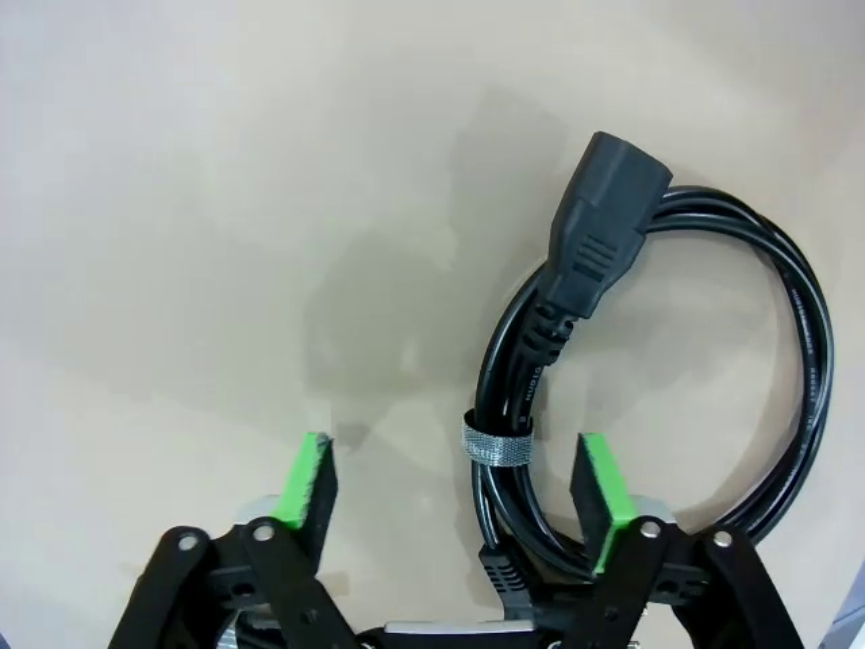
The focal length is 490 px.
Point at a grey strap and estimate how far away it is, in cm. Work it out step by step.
Position in the image: (488, 449)
Edges: (462, 440), (532, 453)
Size in pixels = sqrt((532 - 462)^2 + (453 - 440)^2) = 71 px
Real size: about 2.1 cm
Depth = focal length * real size / size in pixels = 490 * 2.1 / 71 = 14.5 cm
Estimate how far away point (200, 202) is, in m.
0.141
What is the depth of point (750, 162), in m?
0.137
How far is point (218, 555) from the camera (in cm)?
9.0
